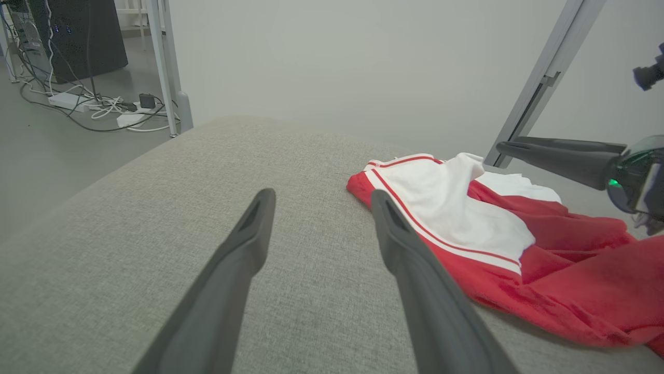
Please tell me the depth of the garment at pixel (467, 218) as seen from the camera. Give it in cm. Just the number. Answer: 24.5
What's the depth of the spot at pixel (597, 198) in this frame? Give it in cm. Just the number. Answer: 37.1
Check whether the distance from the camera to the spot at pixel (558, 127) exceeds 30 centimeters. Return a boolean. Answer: true
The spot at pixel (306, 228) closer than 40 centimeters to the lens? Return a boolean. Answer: true
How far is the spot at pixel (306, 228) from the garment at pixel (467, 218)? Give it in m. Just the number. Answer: 0.155
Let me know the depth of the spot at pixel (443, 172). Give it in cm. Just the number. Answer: 27.4
